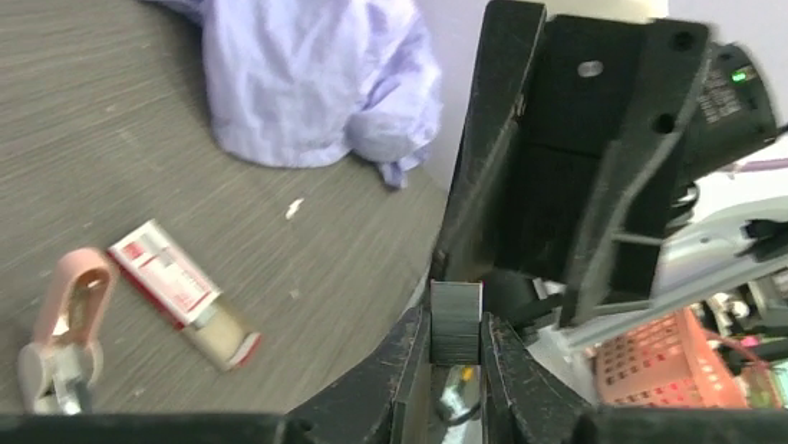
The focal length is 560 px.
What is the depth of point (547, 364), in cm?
81.0
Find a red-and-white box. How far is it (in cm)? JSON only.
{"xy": [151, 259], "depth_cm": 36.9}
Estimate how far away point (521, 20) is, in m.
0.203
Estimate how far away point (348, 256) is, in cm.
55.9
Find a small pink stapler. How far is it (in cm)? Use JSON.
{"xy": [62, 359], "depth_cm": 29.1}
